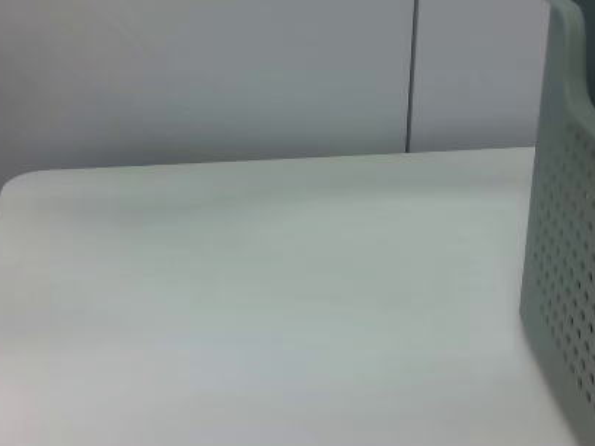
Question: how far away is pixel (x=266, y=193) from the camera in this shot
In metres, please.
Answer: 0.662 metres.

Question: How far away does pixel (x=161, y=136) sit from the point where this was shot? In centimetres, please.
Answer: 72.9 centimetres.

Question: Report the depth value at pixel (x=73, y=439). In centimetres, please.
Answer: 43.4 centimetres.

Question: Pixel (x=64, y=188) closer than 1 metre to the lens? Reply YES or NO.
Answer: YES.

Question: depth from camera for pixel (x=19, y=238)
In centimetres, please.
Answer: 61.1 centimetres.

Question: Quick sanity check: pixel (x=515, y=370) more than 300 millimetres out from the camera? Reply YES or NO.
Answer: YES.

